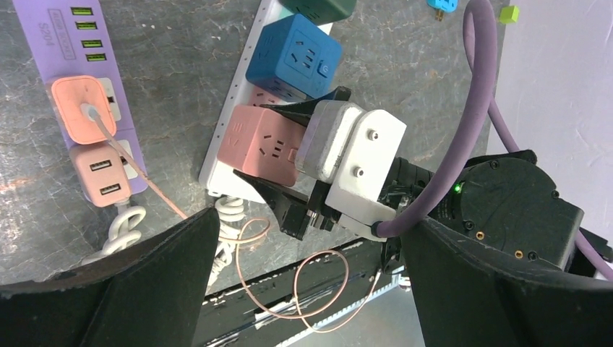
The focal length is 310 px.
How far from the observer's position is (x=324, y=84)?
29.4cm

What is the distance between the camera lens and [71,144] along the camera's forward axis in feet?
0.762

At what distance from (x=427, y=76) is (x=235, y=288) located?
1.484 ft

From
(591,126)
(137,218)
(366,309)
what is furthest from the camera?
(591,126)

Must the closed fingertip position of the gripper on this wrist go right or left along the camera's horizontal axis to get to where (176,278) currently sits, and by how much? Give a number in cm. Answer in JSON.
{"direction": "left", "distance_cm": 4.2}

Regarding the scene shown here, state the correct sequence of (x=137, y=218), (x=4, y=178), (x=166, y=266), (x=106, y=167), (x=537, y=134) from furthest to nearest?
(x=537, y=134) > (x=137, y=218) > (x=4, y=178) > (x=106, y=167) > (x=166, y=266)

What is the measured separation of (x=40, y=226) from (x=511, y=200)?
1.138ft

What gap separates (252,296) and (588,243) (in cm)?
35.1

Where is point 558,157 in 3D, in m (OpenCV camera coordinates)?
(0.529, -0.037, 0.663)

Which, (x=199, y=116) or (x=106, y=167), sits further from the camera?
(x=199, y=116)

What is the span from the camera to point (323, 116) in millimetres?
159

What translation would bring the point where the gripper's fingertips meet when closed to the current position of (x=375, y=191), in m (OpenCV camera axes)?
(0.035, -0.010, 0.014)

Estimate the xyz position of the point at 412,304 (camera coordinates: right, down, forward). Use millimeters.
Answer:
(220, 283, 677)

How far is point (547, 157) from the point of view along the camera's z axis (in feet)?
2.223

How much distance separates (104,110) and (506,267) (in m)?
0.241

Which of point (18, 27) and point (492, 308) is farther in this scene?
point (18, 27)

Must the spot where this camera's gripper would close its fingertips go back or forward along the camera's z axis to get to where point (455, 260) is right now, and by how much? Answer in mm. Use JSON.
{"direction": "back", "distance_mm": 59}

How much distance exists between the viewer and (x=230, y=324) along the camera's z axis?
15.66 inches

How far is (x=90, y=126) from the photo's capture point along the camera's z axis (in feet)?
0.666

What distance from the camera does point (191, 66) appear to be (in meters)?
0.303

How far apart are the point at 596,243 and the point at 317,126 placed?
8.87 inches

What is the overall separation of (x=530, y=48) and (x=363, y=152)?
2.375ft

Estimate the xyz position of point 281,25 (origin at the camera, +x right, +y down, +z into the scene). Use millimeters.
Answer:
(-27, -132, 276)

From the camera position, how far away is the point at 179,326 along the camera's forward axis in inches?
4.10

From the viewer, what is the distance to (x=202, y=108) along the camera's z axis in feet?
1.046

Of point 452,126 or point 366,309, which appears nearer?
point 366,309

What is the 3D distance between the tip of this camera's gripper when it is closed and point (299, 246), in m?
0.303
